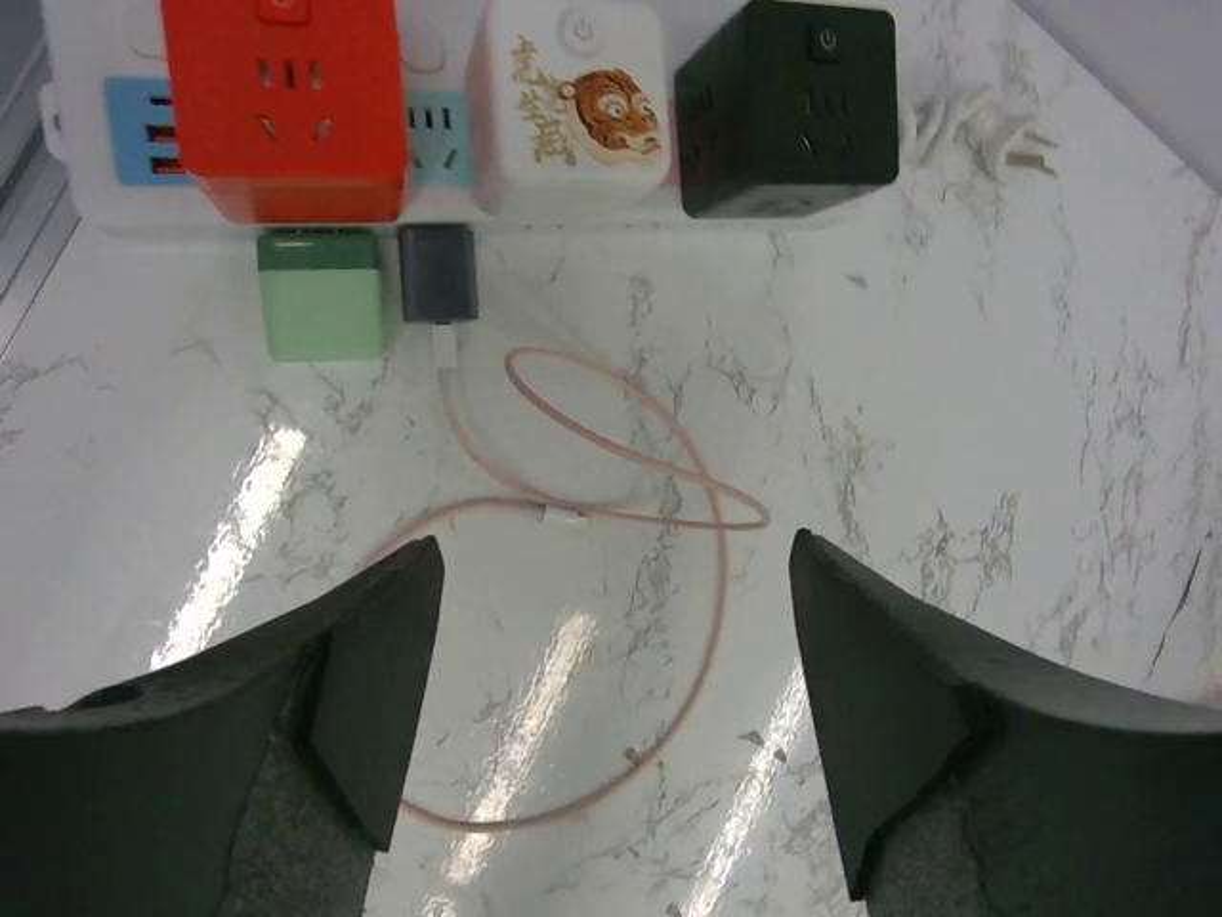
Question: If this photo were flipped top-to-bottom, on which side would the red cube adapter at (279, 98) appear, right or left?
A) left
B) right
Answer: A) left

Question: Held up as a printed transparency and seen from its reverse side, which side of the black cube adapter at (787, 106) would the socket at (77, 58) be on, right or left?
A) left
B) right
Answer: B) right

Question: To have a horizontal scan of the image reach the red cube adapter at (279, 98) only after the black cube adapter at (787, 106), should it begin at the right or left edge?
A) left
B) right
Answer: B) right

